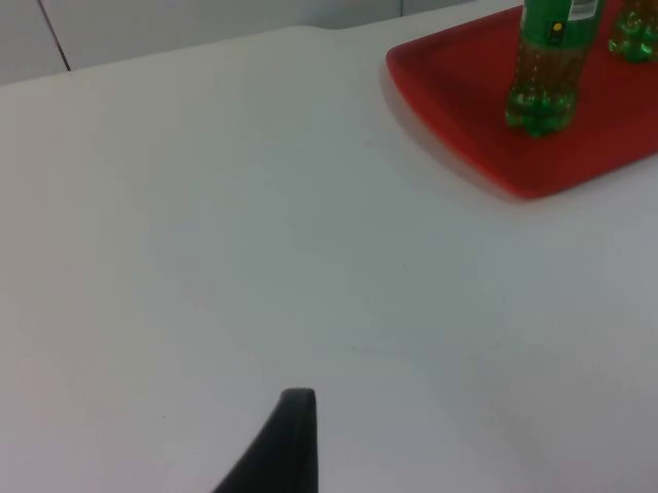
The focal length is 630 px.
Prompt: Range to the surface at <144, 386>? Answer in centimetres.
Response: In camera coordinates, the surface at <144, 386> has a depth of 44.2 centimeters.

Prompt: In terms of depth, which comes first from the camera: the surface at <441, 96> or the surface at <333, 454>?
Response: Between the surface at <441, 96> and the surface at <333, 454>, the one closer to the camera is the surface at <333, 454>.

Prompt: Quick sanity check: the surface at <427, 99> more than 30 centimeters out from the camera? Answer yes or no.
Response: Yes.

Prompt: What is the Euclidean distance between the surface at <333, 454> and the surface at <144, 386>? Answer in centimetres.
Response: Taking depth into account, the surface at <333, 454> and the surface at <144, 386> are 14.2 centimeters apart.

